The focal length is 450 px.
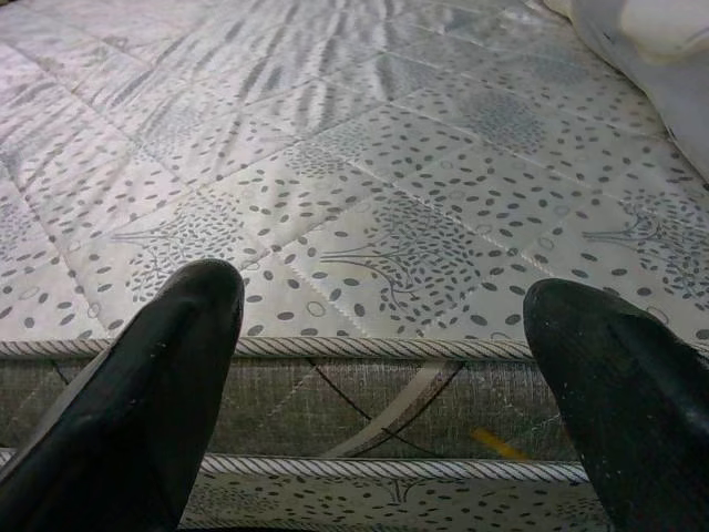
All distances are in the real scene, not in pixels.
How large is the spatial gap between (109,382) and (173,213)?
274 millimetres

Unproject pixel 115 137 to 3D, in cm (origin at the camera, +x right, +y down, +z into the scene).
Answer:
(-21.8, -11.6, 40.6)

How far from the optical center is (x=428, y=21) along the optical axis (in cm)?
58.0

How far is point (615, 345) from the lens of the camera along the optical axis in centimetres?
7.0

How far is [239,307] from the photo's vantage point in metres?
0.101

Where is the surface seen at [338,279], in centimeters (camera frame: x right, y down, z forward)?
(-1.0, 0.8, 25.2)

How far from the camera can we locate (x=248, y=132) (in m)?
0.390

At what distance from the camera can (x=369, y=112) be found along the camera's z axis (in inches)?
15.75

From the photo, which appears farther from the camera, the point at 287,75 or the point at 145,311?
the point at 287,75

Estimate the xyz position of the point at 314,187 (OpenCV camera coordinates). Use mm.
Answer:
(-30, -55, 319)

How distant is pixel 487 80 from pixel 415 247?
0.851 ft

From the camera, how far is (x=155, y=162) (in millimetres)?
367

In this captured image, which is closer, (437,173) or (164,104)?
(437,173)

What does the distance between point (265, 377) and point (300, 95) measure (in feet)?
1.004

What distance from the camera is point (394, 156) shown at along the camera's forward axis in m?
0.342

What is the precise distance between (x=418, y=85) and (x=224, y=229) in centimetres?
25.4

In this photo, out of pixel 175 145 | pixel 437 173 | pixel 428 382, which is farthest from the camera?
pixel 175 145

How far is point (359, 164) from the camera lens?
0.338 m

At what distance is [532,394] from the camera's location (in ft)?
0.689

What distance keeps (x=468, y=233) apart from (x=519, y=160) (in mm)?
96

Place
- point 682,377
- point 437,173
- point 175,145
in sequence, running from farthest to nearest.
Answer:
point 175,145 → point 437,173 → point 682,377

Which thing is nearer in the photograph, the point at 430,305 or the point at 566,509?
the point at 430,305

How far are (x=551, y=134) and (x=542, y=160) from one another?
0.139 ft
